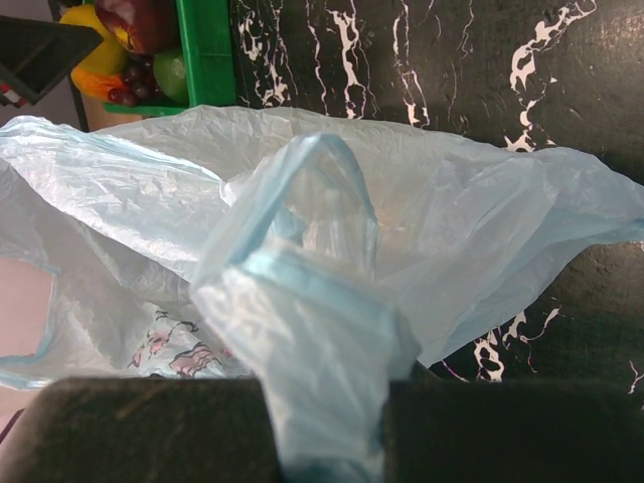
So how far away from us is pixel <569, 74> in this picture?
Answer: 26 cm.
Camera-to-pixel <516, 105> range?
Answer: 29 cm.
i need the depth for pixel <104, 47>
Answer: 51 cm.
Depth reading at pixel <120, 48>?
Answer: 52 cm.
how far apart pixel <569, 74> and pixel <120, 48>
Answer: 48 cm.
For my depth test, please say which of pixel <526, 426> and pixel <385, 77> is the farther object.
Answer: Pixel <385, 77>.
